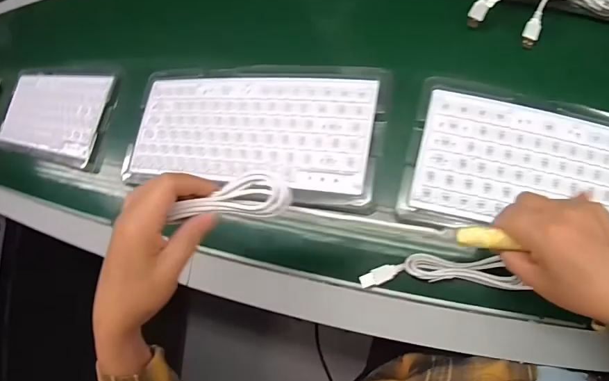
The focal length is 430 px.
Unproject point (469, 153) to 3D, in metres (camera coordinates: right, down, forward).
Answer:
(0.160, -0.038, 0.395)

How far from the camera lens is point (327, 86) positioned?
0.463 meters

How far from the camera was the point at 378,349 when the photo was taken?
55.0 cm

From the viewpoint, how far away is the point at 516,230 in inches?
10.68

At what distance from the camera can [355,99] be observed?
447mm

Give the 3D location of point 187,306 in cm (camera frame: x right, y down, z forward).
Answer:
(-37.9, 35.5, 128.3)

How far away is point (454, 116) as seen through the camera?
0.409 meters

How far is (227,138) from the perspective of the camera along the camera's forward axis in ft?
1.589

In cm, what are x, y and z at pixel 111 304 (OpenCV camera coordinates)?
(-14.5, 8.0, 28.5)

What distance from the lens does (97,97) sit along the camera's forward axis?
0.582 metres

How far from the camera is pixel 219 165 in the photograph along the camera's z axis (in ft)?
1.562

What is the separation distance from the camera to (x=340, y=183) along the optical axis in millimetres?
434
